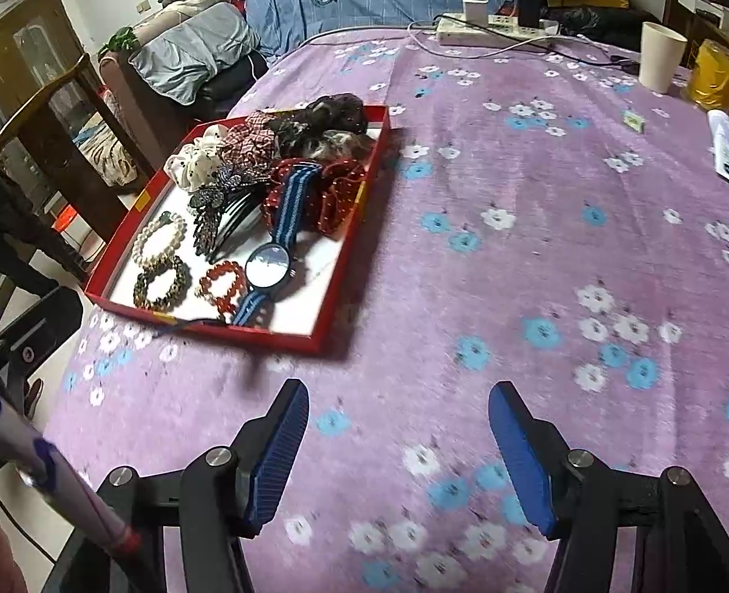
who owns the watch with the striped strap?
Can't tell who owns it from a photo.
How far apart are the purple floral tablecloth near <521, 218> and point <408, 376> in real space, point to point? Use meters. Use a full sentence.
In the real scene, the purple floral tablecloth near <521, 218> and point <408, 376> are separated by 0.157 m, point to point.
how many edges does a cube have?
12 edges
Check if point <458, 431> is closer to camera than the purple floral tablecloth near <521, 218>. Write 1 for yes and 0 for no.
1
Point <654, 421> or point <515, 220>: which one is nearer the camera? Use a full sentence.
Of point <654, 421> and point <515, 220>, nearest the camera position is point <654, 421>.
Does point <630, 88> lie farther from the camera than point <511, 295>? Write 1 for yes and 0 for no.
1
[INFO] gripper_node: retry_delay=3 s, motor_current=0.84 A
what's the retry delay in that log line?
3 s
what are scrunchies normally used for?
They're used to tie back hair.
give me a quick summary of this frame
Two black gripper jaws with blue pads are over a table with a flowered cloth, and a shallow box of hair ties, bracelets and a watch sits at the upper left.
